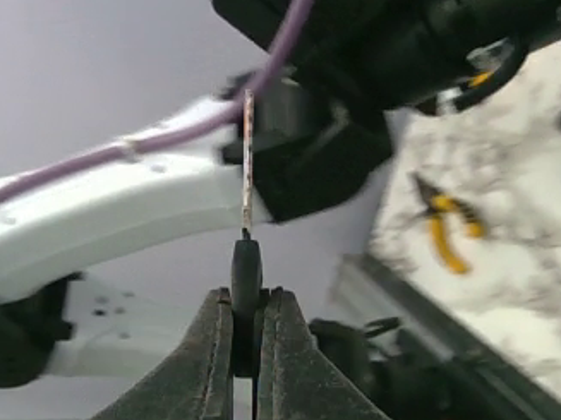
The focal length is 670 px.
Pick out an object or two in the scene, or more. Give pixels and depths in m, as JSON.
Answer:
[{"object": "key", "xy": [244, 261], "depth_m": 0.138}]

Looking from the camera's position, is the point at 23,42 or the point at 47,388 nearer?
the point at 23,42

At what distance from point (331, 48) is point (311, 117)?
0.115 ft

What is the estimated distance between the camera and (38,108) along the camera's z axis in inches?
28.20

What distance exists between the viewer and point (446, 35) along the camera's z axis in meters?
0.29

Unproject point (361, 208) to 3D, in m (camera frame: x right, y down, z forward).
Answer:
(0.103, -0.002, 0.858)

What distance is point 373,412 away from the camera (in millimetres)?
80

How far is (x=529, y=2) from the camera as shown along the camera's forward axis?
0.26 metres

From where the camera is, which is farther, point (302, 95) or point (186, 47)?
point (186, 47)

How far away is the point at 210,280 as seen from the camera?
0.83 meters

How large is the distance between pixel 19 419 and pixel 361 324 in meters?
0.42

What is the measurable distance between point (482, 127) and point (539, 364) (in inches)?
9.32

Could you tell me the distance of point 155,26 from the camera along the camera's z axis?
73.4cm

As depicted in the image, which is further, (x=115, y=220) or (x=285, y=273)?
(x=285, y=273)

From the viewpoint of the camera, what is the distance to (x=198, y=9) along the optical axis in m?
0.74

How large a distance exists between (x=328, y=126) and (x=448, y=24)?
0.07 meters

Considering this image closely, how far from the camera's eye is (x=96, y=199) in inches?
14.27

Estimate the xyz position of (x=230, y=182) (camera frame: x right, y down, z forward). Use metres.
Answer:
(-0.026, -0.014, 0.351)
